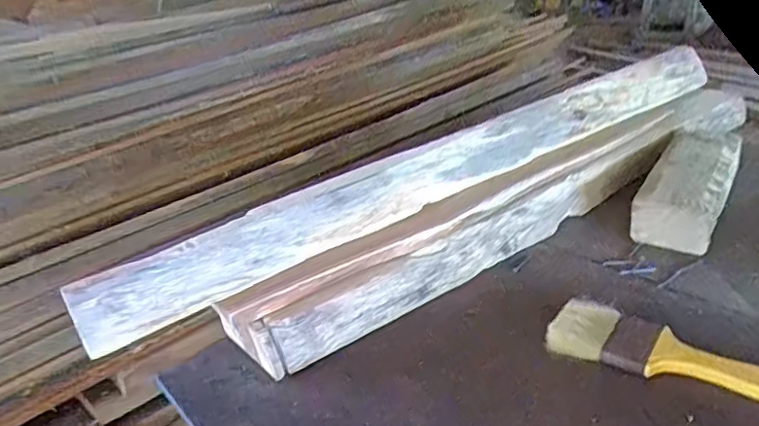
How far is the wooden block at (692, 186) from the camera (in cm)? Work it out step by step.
Opposite edges: (729, 132), (683, 253)
Physical span ≈ 12.0 cm
Span in pixels = √((729 − 683)² + (253 − 132)²) = 129 px
Focal length ≈ 580 px
Distance = focal length × physical span ÷ span in pixels = 580 × 12.0 ÷ 129 = 54.0 cm
